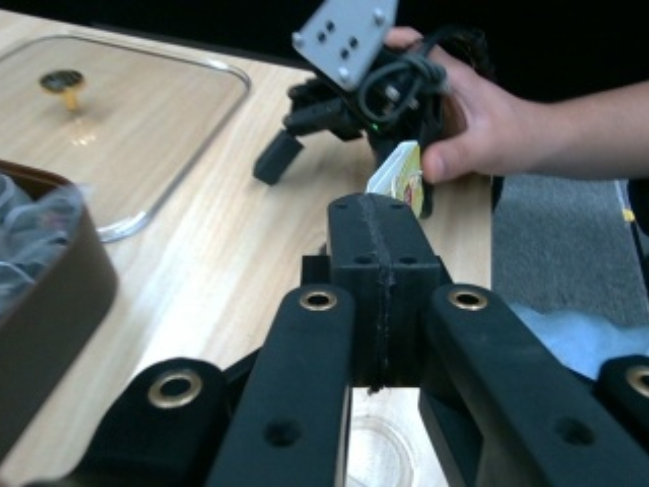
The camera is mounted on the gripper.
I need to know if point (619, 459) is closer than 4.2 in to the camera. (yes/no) Yes
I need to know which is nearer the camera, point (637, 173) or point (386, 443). Point (386, 443)
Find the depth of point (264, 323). 10.2 in
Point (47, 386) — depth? 8.7 in
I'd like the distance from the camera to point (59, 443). 8.3 in
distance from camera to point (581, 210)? 46.5 in
